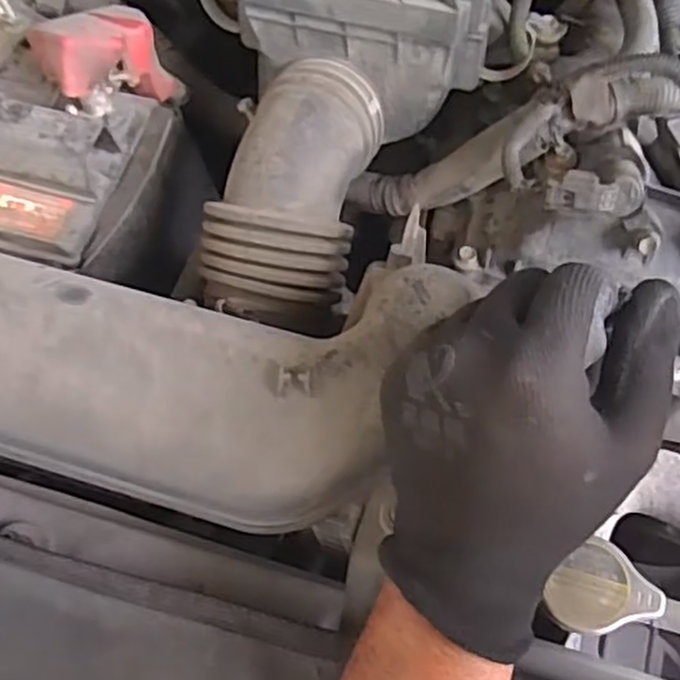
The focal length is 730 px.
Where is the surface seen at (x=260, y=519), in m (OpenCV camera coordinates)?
(-0.034, 0.079, 0.320)

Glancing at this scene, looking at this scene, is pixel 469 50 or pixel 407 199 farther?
pixel 407 199

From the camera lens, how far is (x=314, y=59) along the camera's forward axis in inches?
17.05

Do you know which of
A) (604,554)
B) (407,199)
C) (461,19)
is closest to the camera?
(604,554)

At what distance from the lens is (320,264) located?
0.400m

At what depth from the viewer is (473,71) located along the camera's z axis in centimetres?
42.8

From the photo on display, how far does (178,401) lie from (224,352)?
0.097ft

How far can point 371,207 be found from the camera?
1.582 ft

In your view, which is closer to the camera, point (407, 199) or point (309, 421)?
point (309, 421)

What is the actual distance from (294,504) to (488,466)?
105mm

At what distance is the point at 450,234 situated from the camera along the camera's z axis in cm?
47.2

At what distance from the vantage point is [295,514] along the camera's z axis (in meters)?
0.320

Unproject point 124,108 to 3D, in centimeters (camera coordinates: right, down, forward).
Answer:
(-13.2, -14.1, 47.6)

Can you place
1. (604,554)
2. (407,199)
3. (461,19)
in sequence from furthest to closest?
(407,199), (461,19), (604,554)

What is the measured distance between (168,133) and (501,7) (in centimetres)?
22.3

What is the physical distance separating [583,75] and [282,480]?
0.273m

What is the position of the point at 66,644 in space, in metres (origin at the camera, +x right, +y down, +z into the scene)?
(-0.122, 0.138, 0.329)

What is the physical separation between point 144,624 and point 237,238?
0.193 m

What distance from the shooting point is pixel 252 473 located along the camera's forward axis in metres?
0.317

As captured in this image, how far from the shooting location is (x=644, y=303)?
0.264 meters

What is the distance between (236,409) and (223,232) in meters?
0.111

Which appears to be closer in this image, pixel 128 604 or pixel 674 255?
pixel 128 604

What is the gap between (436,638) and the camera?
0.814 ft
